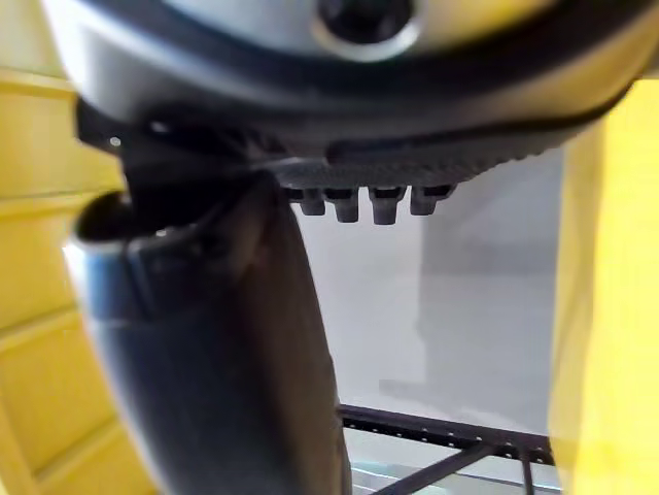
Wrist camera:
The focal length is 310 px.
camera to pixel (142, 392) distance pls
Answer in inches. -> 2.0 in
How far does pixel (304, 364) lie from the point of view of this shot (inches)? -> 2.6 in
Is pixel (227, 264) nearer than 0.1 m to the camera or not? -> yes
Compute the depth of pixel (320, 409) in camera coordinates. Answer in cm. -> 7.2 cm
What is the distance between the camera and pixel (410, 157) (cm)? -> 5.8 cm
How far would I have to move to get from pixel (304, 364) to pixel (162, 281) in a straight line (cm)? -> 3.4 cm
